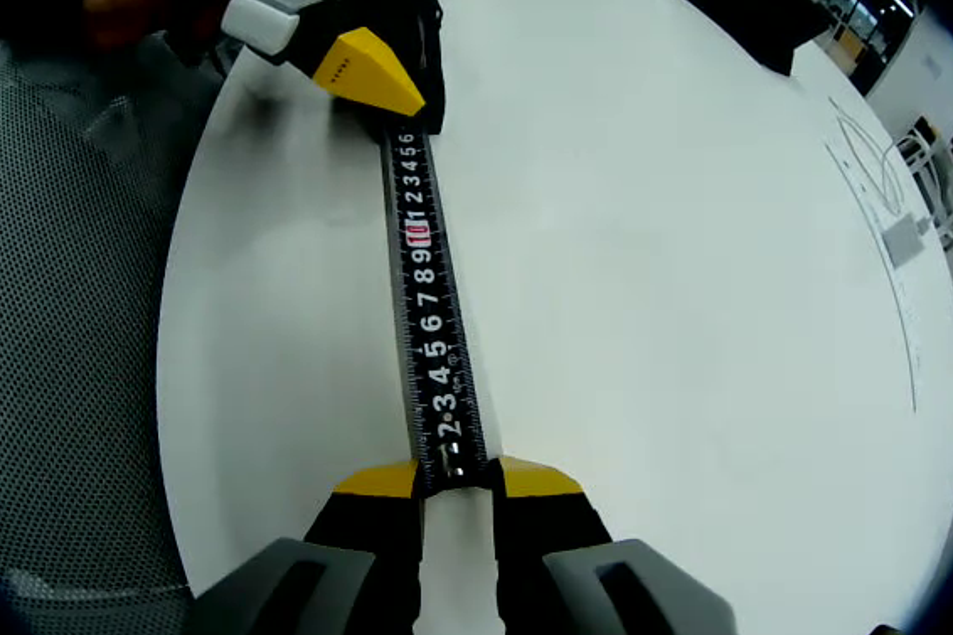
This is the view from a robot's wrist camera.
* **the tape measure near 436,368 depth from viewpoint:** 125 mm
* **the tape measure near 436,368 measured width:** 24 mm
